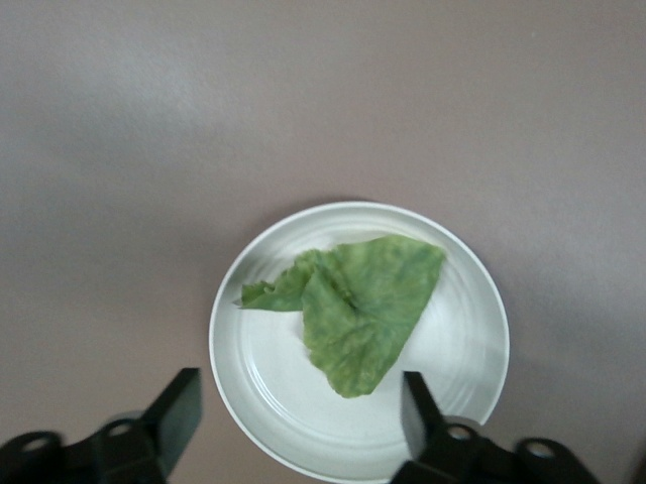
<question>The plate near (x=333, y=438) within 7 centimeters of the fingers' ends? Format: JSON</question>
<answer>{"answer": false}</answer>
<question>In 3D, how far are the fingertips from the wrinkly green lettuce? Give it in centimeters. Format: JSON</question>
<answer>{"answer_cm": 10.2}</answer>
